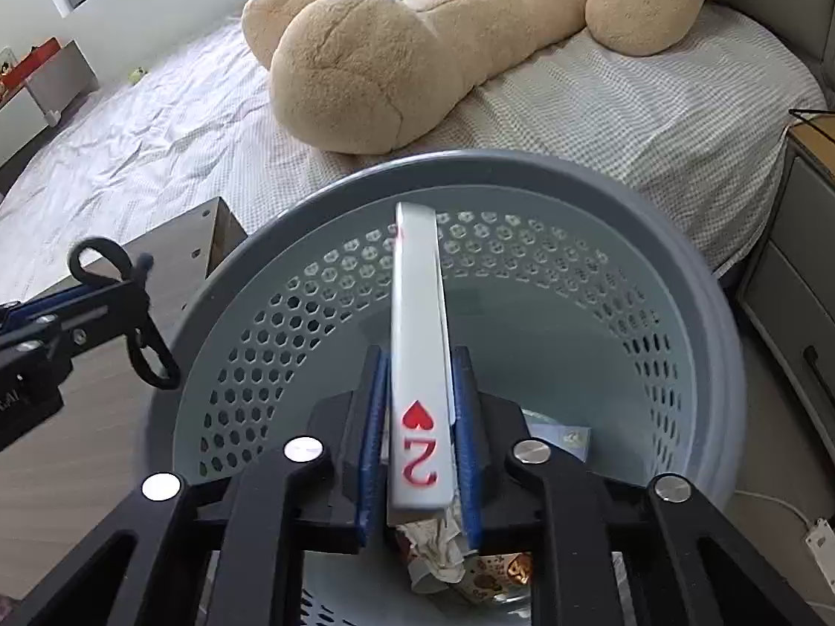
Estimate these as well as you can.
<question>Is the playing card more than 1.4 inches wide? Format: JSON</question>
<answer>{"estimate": false}</answer>
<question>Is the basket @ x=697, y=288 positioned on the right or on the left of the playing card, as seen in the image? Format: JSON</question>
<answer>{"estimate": "right"}</answer>
